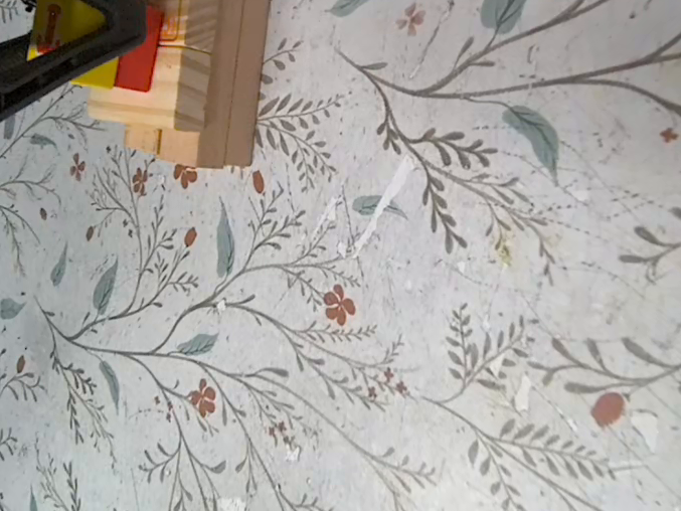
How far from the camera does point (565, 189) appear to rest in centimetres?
19.9

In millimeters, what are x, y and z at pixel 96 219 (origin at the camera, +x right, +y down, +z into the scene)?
(-127, -20, 363)

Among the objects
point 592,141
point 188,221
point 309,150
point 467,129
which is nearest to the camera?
point 592,141

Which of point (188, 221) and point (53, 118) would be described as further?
point (53, 118)

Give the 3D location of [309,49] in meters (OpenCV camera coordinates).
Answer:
(-0.012, -0.078, 0.263)

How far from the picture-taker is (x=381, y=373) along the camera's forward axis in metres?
0.247

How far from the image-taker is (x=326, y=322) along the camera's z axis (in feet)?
0.863

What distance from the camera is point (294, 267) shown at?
27.3cm

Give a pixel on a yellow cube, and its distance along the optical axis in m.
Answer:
(96, 72), 0.244 m

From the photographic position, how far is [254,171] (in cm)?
28.5

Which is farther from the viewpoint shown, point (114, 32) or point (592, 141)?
point (114, 32)

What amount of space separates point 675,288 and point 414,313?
8.6cm

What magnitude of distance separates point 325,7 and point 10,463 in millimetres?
323

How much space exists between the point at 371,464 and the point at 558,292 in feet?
0.307

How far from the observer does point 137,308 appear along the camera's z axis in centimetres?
34.1

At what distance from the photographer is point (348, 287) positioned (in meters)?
0.255

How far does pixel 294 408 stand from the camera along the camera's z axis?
27.5 cm

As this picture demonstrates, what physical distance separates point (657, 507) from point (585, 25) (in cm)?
12.9
